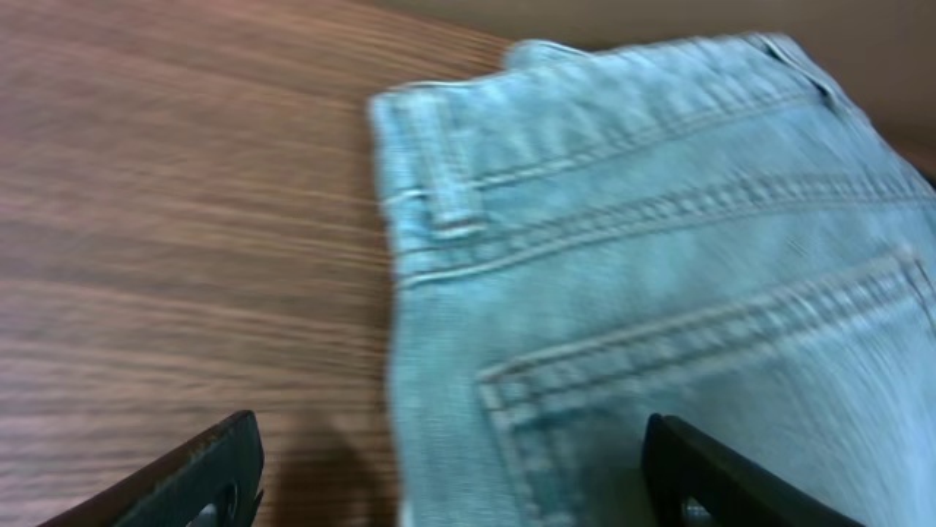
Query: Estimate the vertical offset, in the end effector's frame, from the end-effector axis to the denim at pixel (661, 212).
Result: up 2.9 cm
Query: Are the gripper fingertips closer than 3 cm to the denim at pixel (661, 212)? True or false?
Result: false
